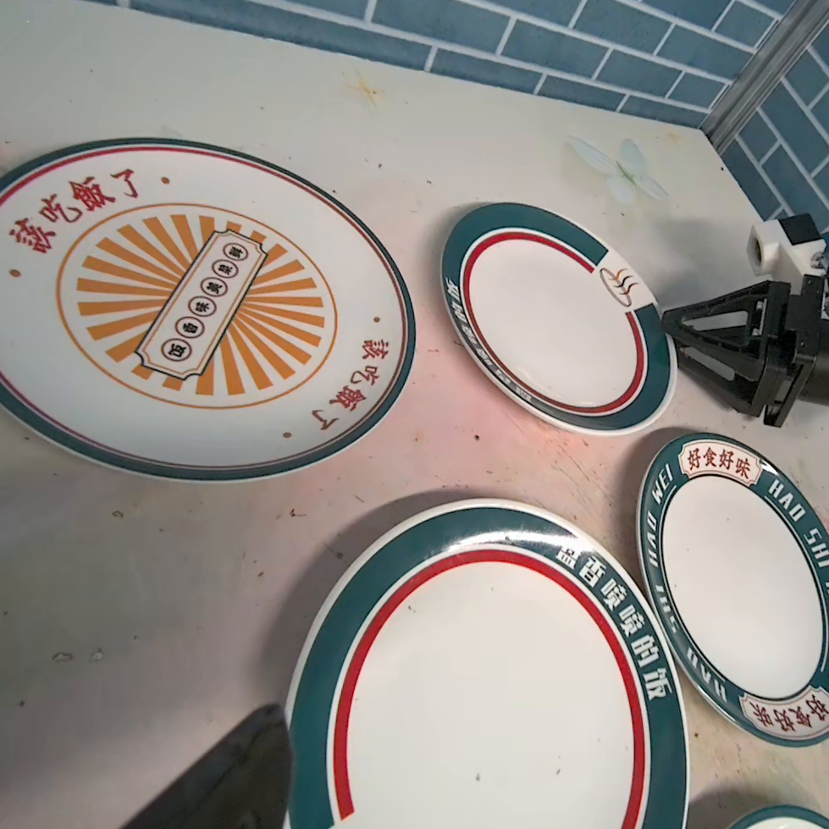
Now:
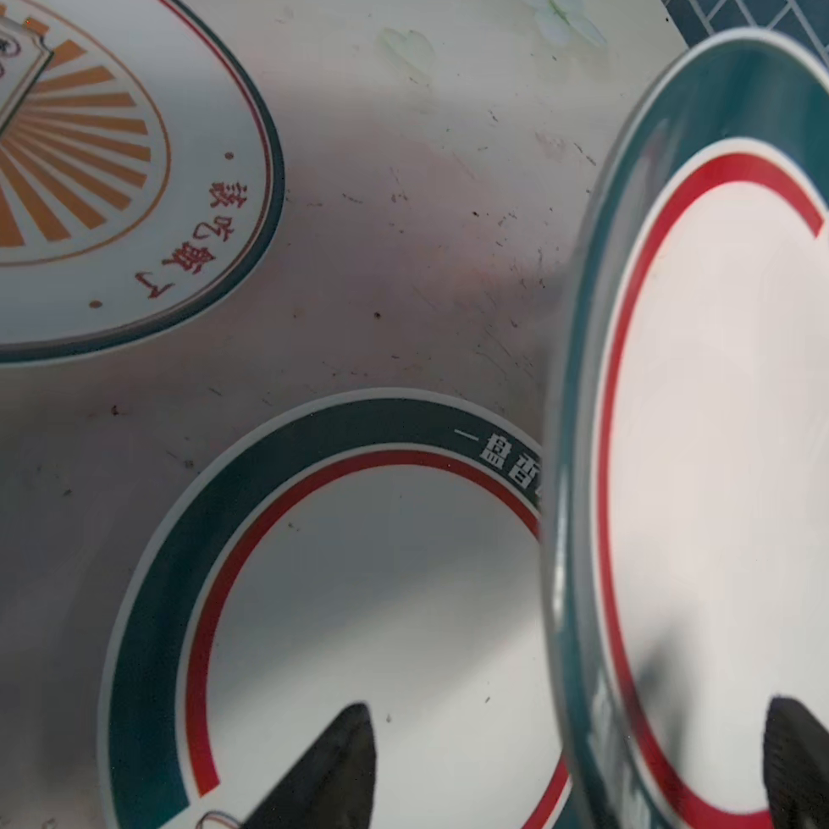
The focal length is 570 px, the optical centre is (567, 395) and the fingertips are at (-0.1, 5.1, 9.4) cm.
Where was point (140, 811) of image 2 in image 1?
[303, 824]
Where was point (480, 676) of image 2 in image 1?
[553, 752]
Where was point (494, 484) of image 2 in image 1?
[567, 583]
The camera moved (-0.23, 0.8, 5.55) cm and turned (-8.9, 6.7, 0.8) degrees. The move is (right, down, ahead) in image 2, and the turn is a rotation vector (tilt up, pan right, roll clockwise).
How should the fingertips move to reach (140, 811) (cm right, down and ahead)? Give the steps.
In image 1: (303, 824)
Lens distortion: small
With the camera's turn undone = (303, 824) rotated by (8.9, -6.7, -0.8) degrees = (254, 723)
Disparity in x = 254 − 140 = 114 px
Pixels from centre = 254 − 567 = -313 px
Depth = (focal length × move right − pixels from centre × move ahead) / disparity = (570 × (-0.23) − (-313) × 5.55) / 114 = (-131.1 − (-1737.15)) / 114 = 1606.05 / 114 = 14.1 cm
Right of the camera ≈ -10.6 cm
Down from the camera ≈ 9.6 cm
Offset = (right, down, depth) − fingertips = (-10.6, 9.6, 14.1) − (-0.1, 5.1, 9.4) = (-10.5, 4.5, 4.7) cm
If I closed now, would that point be between the fingertips? no
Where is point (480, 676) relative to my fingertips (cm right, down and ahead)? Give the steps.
In image 1: (553, 752)
Lens distortion: small, but non-square pixels can throw off triangulation
Depth by eye ≈ 22.1 cm
Right of the camera ≈ -3.4 cm
Down from the camera ≈ 10.1 cm
Offset = (right, down, depth) − fingertips = (-3.4, 10.1, 22.1) − (-0.1, 5.1, 9.4) = (-3.3, 5.0, 12.7) cm
If I closed now, would that point be between the fingertips? no
